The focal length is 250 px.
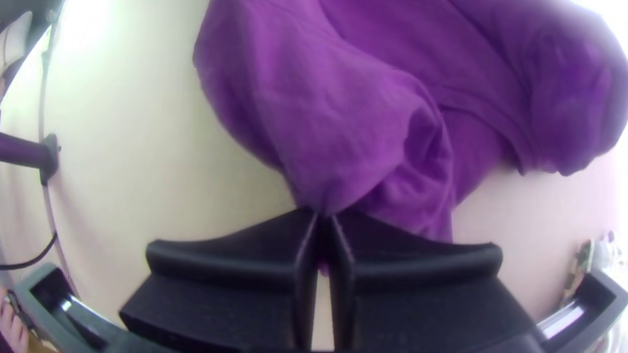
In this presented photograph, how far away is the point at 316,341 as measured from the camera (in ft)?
0.510

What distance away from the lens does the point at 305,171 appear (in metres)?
0.107

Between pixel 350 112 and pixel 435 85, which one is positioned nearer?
pixel 350 112

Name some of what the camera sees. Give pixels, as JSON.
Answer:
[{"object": "t-shirt", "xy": [325, 107]}]

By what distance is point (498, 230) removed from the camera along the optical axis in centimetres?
15.9

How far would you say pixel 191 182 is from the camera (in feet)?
0.525

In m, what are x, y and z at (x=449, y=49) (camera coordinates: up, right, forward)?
(0.086, 0.094, 0.139)

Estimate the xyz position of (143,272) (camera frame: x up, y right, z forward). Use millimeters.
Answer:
(-82, -135, 157)

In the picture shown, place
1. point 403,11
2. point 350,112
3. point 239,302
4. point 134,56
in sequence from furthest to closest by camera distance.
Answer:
1. point 134,56
2. point 403,11
3. point 350,112
4. point 239,302

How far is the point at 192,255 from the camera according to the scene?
4.0cm

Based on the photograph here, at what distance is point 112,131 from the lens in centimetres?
16.1

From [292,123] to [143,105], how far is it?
142 mm

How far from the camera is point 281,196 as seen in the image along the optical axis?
160 mm

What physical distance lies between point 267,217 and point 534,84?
0.216 metres

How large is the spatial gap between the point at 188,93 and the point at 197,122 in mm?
25

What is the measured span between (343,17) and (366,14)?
0.055ft

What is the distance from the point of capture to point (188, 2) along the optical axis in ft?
0.545

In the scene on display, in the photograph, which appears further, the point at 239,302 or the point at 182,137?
the point at 182,137
